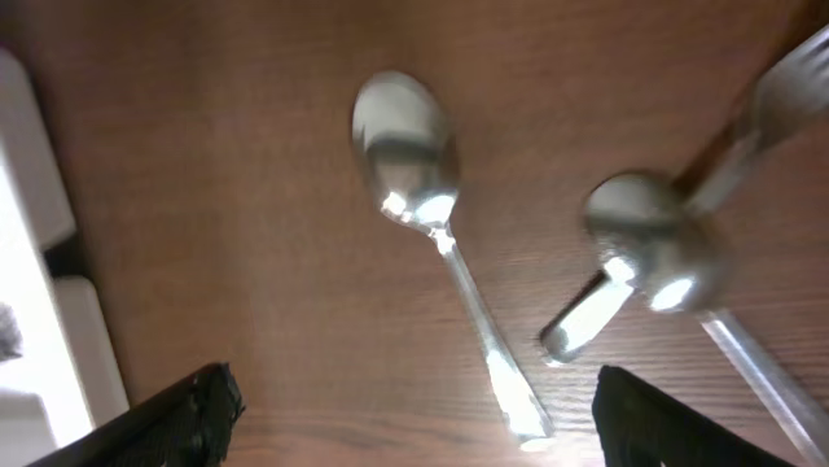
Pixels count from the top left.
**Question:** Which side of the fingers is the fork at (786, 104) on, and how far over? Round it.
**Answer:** My estimate is 6 inches to the right.

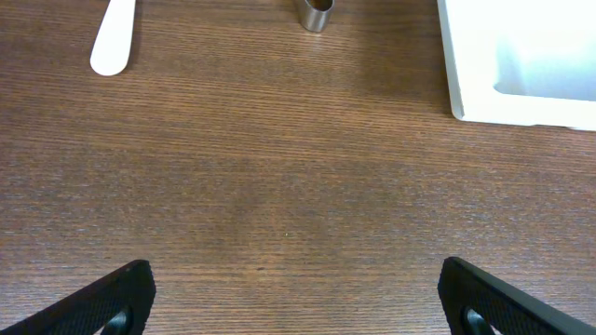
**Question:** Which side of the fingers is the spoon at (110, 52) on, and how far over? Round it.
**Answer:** My estimate is 5 inches to the left.

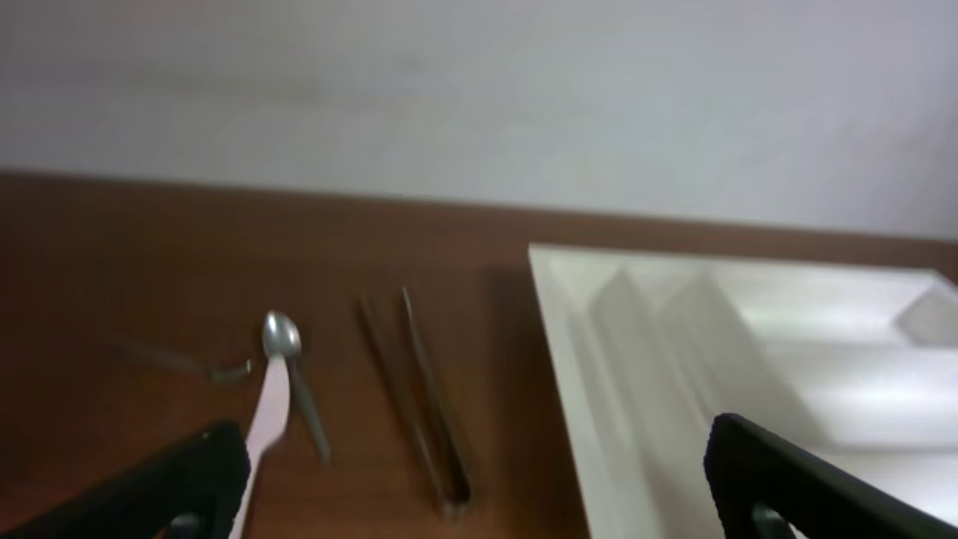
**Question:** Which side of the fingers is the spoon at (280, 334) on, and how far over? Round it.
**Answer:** My estimate is 6 inches to the left.

